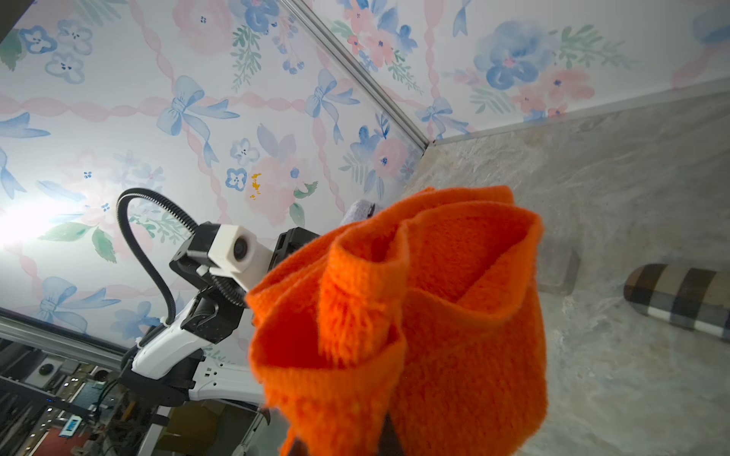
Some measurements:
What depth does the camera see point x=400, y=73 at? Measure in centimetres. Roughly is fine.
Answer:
74
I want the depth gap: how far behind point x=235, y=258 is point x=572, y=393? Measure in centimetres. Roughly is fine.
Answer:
10
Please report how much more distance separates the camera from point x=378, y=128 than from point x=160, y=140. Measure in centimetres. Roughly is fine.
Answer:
25
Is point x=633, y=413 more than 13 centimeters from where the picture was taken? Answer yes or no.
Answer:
yes
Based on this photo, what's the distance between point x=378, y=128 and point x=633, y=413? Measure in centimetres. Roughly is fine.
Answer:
82
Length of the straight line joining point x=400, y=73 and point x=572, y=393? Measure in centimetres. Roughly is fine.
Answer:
75
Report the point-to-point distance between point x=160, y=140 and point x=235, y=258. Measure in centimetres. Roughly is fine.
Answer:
60
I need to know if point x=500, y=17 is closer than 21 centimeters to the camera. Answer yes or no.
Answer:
no
